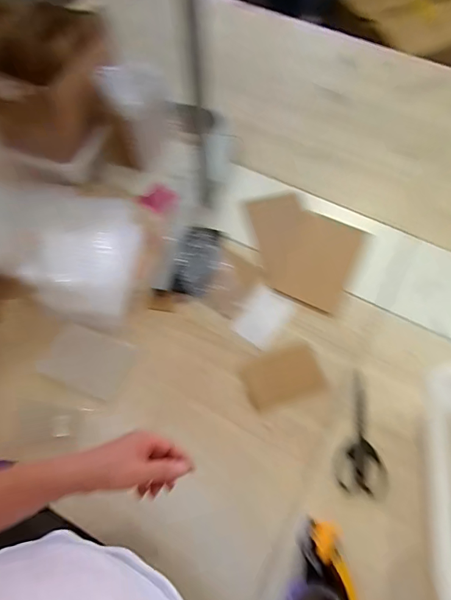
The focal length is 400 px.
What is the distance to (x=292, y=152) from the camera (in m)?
1.011

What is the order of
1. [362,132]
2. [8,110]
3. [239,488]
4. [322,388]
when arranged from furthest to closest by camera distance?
[362,132]
[8,110]
[322,388]
[239,488]

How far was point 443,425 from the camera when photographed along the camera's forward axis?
671mm

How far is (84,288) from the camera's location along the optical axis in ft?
2.435

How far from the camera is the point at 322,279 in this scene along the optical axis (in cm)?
82.5

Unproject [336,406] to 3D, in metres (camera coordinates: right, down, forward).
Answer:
(0.202, 0.193, 0.721)

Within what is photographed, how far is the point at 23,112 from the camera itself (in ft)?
2.633

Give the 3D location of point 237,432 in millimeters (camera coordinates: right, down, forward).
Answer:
(21, 238, 710)

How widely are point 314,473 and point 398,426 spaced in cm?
17.1

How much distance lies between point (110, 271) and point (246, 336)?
0.963ft

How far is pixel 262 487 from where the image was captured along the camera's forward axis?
66.5 centimetres

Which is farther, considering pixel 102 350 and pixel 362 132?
pixel 362 132

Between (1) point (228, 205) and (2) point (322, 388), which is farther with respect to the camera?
(1) point (228, 205)

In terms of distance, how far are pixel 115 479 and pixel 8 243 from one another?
1.807ft

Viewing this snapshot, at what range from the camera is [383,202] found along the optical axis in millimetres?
1014

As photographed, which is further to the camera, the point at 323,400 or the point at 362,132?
the point at 362,132

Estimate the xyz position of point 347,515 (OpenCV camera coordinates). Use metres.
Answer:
(0.196, 0.347, 0.639)

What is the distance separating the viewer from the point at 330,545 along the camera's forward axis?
1.830ft

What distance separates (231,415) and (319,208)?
49.2cm

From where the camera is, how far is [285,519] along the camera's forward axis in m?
0.634

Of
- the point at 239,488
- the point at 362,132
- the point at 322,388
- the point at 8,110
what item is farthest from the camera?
the point at 362,132

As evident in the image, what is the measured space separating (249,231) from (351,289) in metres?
0.252

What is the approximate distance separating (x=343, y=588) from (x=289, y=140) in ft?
3.067
